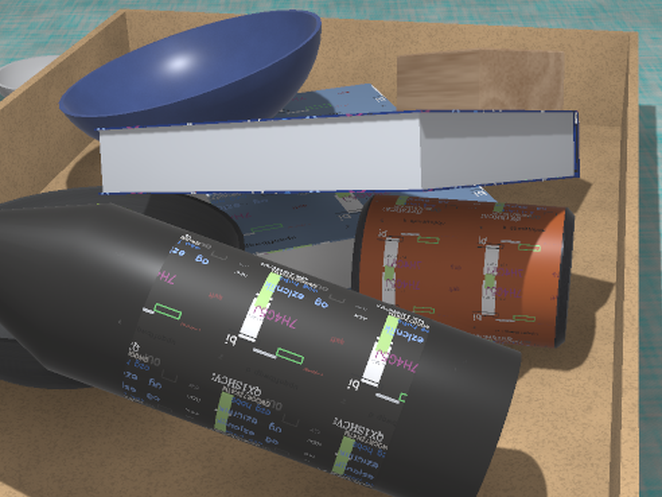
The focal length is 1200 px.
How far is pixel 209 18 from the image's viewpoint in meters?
0.938

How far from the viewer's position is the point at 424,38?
0.907 m

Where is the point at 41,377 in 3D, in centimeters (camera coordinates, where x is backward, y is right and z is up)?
(-57.0, -13.6, -6.1)

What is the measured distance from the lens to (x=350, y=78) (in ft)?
3.067

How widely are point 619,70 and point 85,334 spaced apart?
53.4 centimetres

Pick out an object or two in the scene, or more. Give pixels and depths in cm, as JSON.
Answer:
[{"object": "book", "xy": [343, 152], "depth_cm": 53.5}, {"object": "bowl", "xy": [199, 72], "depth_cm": 86.0}, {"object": "can", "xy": [470, 264], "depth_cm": 59.7}, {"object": "bottle", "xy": [210, 334], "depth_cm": 47.8}]

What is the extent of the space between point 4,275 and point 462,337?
18.9 cm

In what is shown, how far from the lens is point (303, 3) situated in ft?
4.021

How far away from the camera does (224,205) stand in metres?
0.721

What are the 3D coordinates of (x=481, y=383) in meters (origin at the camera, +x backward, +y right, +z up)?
(-0.476, 0.060, -0.054)

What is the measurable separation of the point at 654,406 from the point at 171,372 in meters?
0.249

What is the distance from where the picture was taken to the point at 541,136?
0.589 metres

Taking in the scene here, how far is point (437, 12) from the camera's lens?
3.891 feet

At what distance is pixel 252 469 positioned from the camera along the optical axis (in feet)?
1.806
